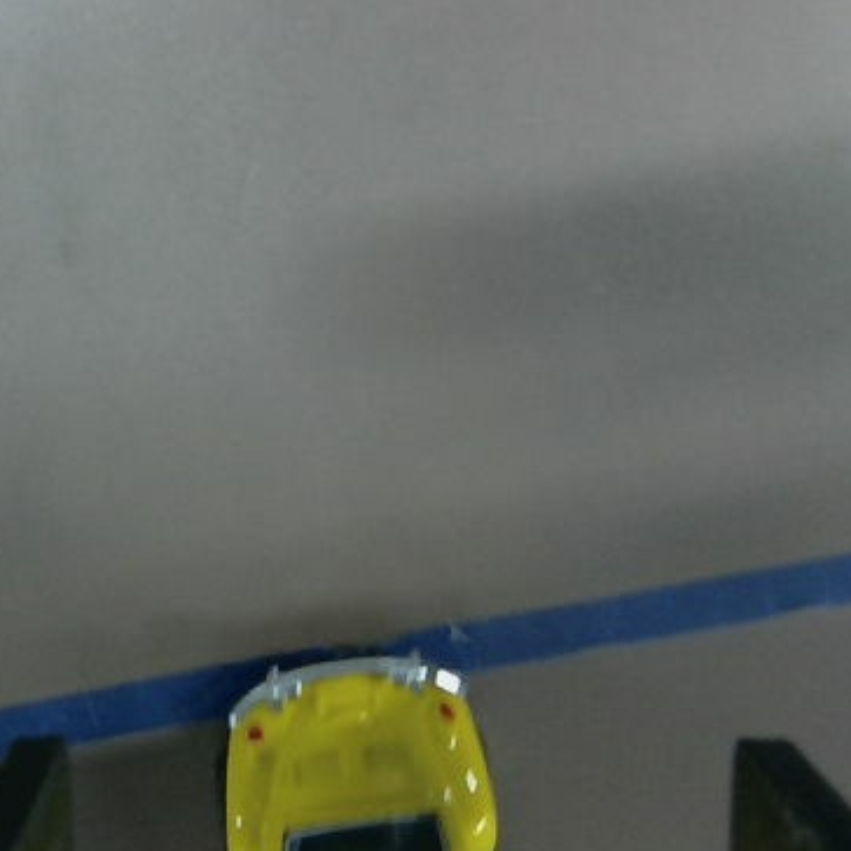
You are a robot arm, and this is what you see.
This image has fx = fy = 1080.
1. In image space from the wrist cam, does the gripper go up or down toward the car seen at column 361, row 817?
down
